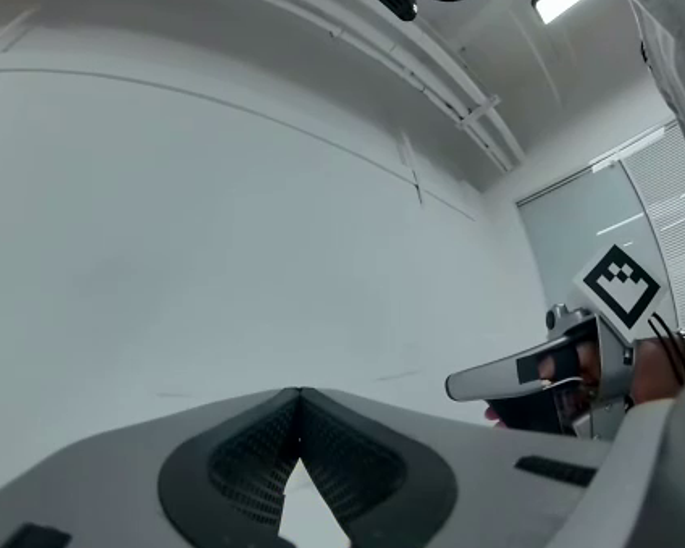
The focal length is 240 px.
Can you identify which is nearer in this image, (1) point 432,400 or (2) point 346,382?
(2) point 346,382

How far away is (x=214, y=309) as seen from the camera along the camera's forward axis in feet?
1.900

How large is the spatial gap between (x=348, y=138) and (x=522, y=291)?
1926 millimetres

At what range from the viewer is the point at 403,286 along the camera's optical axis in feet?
3.680

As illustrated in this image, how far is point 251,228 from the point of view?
72.3 cm

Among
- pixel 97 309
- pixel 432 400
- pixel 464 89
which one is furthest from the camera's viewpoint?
pixel 464 89

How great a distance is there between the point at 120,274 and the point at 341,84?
1798mm

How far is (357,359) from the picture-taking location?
2.724ft

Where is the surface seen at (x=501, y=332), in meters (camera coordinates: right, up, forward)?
(1.260, -0.449, 1.785)

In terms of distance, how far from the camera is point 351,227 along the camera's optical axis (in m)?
1.025

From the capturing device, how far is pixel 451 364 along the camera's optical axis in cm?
118.8

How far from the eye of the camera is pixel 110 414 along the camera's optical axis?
344 mm

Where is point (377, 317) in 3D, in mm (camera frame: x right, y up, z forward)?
(137, -170, 954)

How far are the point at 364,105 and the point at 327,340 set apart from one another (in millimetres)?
1629

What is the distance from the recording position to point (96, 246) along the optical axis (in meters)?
0.415

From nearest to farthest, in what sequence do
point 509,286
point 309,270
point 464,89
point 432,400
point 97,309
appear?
point 97,309 → point 309,270 → point 432,400 → point 464,89 → point 509,286

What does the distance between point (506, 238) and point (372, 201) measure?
1.719m

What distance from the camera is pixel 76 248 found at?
381 millimetres

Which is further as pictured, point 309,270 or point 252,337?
point 309,270

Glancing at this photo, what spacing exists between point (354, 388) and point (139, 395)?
634mm

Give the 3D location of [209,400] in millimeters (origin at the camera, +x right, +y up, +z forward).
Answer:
(-316, -315, 500)

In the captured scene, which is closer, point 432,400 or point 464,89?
point 432,400

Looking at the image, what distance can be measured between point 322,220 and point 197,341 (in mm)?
620
